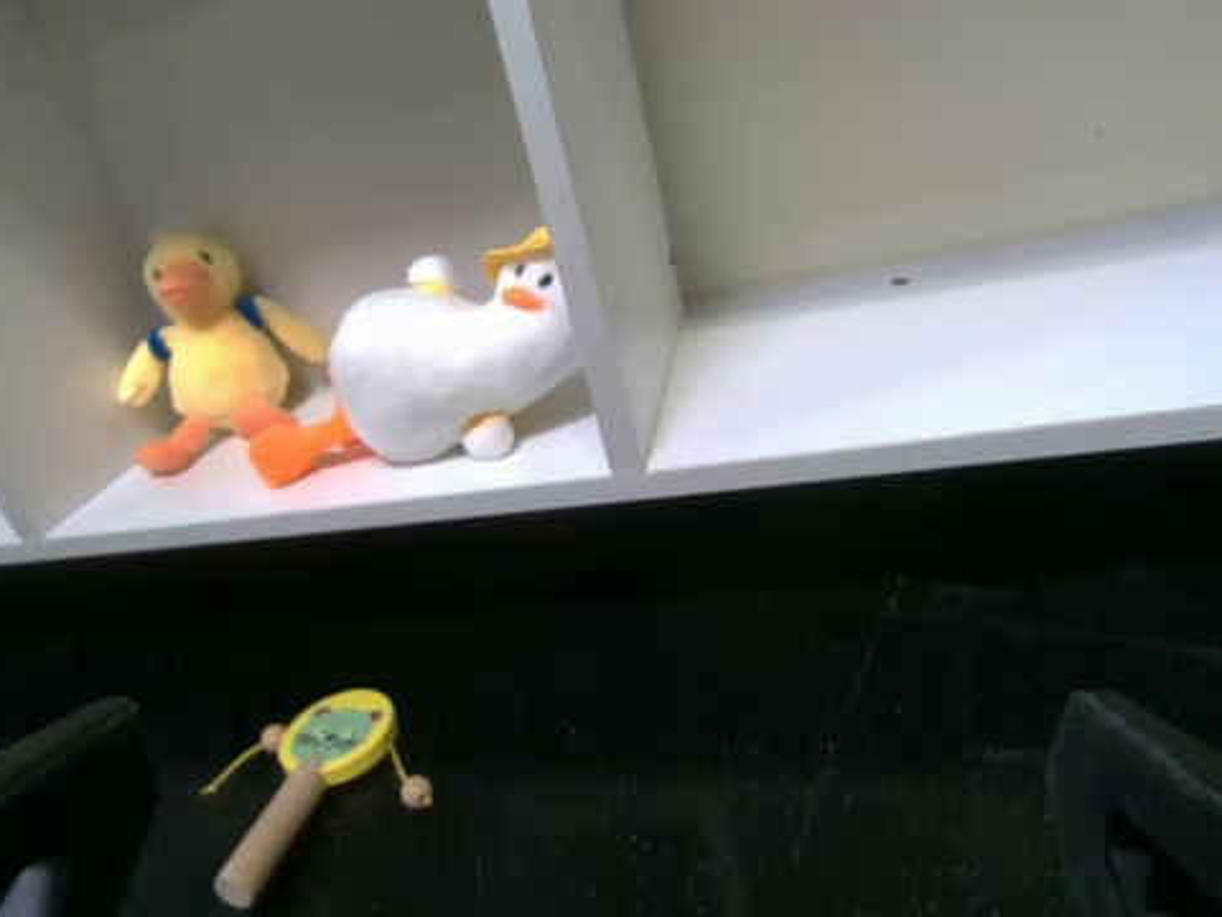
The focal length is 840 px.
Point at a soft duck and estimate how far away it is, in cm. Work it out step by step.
Pixel: (444, 360)
Endpoints: (386, 291), (428, 456)
Size in the image = √((428 − 386)² + (456 − 291)²) = 170 px
True size ≈ 7.3 cm
Distance from the camera = focal length × true size ÷ size in the image = 840 × 7.3 ÷ 170 = 36.1 cm
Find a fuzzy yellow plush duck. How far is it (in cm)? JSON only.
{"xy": [217, 355], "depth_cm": 45.4}
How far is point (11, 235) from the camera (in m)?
0.422
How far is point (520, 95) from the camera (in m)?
0.263
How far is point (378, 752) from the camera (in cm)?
34.3
